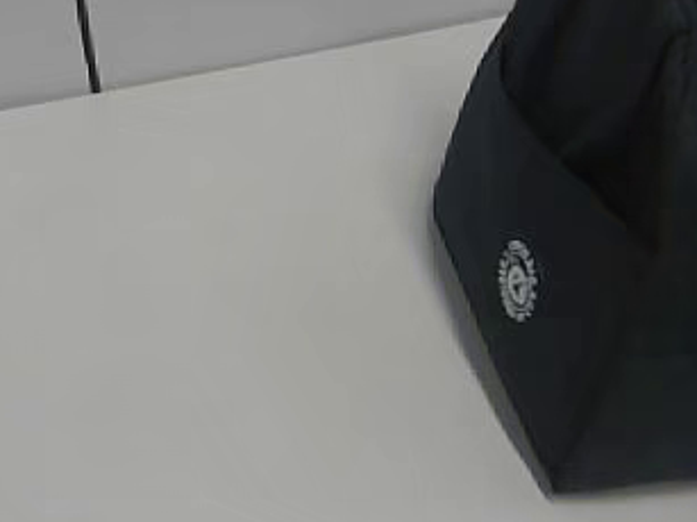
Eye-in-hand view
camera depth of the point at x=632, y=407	0.41m
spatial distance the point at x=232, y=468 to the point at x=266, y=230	0.17m
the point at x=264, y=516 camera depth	0.44m
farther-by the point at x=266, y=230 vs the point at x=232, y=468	0.14m
